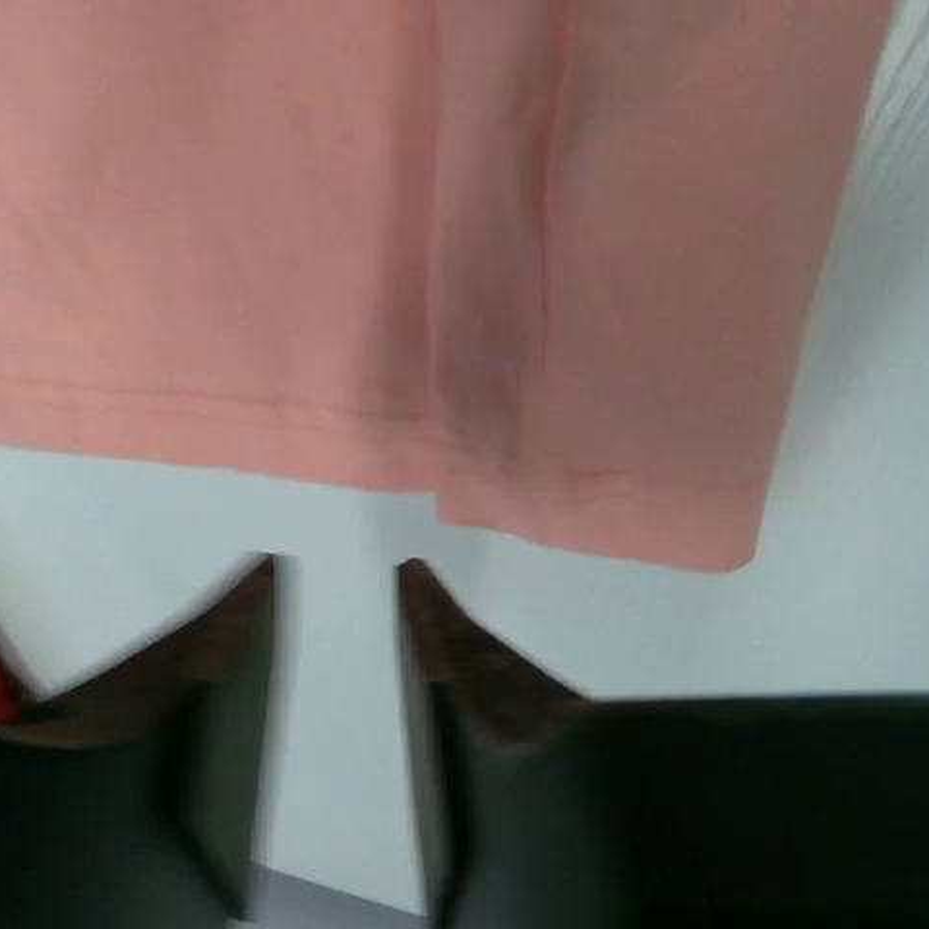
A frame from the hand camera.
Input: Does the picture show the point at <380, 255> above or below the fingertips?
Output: above
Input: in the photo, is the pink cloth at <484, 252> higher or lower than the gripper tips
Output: higher
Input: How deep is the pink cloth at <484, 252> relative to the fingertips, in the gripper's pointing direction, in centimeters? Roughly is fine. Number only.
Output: 4
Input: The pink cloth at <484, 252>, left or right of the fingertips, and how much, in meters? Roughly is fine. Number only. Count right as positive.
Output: 0.03
